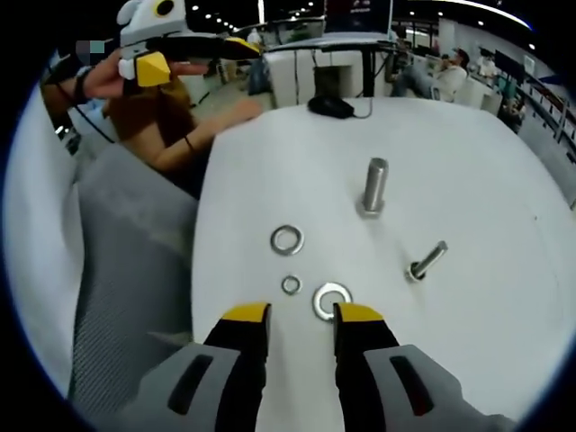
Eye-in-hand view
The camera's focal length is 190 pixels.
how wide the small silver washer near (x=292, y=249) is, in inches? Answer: 1.4 inches
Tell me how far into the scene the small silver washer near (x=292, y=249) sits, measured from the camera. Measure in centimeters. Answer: 19.3 centimeters
